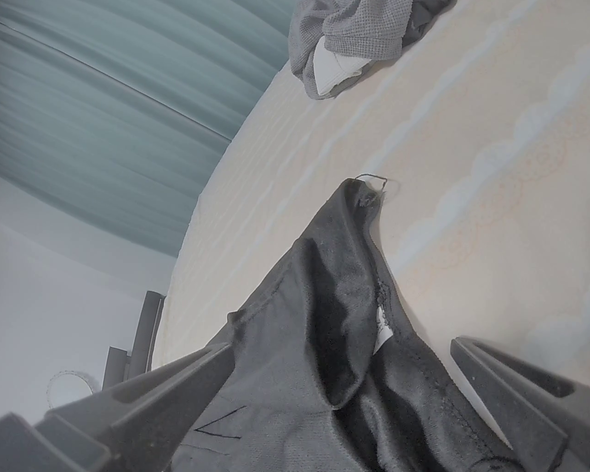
[request] Depth order question: does the spot at pixel [188, 202] come after the spot at pixel [317, 263] going away from the camera? (Y/N)
[reply] Y
[request] Which is more close to camera, the spot at pixel [429, 242] or the spot at pixel [126, 308]?
[reply] the spot at pixel [429, 242]
[request] Report the point-to-point distance between the spot at pixel [317, 263] and the spot at pixel [126, 308].
[reply] 2945 millimeters
[request] Tell me by how much the spot at pixel [127, 158] is farther from the camera than the spot at pixel [183, 275].
[reply] 838 millimeters
[request] Please report the distance between the lens and the spot at pixel [381, 175].
[reply] 153 millimeters
[request] What's the distance between the spot at pixel [381, 175] and the spot at pixel [429, 242]?
[reply] 66 millimeters
